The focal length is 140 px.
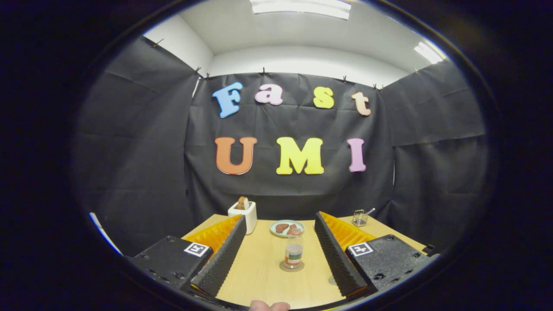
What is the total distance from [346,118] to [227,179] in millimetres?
1129

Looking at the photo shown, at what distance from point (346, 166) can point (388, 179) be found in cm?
51.0

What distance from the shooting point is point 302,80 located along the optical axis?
1.135 m

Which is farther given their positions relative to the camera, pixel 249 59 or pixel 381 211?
pixel 249 59

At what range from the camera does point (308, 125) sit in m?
1.079

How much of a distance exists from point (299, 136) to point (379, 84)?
5.105 feet

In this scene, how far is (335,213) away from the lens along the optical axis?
990 millimetres

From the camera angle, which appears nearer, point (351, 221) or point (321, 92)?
point (351, 221)

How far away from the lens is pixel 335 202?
0.998 metres

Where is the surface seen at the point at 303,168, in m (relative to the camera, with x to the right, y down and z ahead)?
(0.165, 0.064, 1.014)

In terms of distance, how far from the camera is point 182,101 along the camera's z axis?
868mm

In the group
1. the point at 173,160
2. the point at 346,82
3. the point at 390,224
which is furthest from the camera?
the point at 346,82

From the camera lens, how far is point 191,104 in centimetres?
97.4

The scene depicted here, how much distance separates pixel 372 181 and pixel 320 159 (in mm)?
552

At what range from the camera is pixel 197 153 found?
0.950m

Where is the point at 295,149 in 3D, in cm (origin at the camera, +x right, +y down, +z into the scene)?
(11.1, -9.9, 103.3)

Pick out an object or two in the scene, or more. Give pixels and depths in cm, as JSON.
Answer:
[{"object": "plate", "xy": [287, 227], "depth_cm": 74.8}, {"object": "cup", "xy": [359, 218], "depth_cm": 71.1}, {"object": "coaster", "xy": [300, 266], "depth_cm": 38.7}]

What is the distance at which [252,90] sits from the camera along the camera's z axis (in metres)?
1.093
